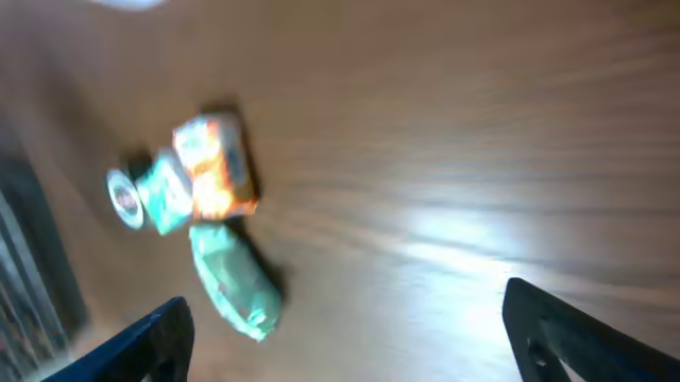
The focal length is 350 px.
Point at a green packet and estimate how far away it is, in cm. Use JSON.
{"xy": [244, 295], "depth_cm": 29.8}
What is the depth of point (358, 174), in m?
0.23
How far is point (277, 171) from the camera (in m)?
0.27
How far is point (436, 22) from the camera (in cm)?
17.6
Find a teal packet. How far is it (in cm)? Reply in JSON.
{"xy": [164, 185], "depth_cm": 30.1}
